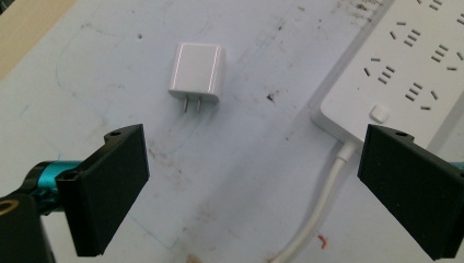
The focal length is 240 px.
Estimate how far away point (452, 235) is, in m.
0.064
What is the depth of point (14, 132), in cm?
24.3
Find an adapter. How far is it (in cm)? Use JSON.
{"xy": [197, 69], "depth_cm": 21.4}
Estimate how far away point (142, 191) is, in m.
0.222
